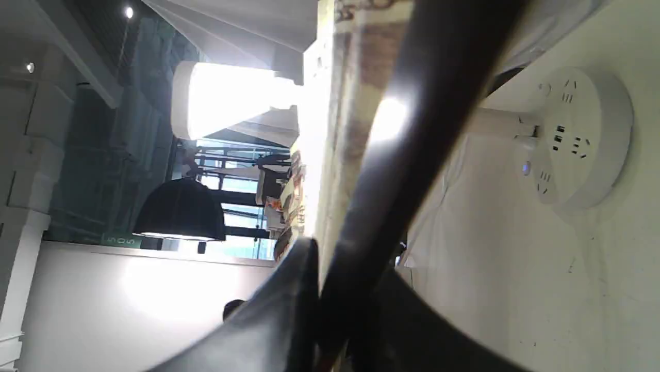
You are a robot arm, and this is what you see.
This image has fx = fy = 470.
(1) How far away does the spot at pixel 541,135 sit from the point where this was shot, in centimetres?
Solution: 50.0 centimetres
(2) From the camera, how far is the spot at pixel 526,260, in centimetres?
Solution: 55.7 centimetres
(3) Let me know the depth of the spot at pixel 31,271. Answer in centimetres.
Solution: 365.3 centimetres
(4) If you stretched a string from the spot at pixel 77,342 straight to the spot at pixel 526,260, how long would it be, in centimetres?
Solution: 378.9 centimetres
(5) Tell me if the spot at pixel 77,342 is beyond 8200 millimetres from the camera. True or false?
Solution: false
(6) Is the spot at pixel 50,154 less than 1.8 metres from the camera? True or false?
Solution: false
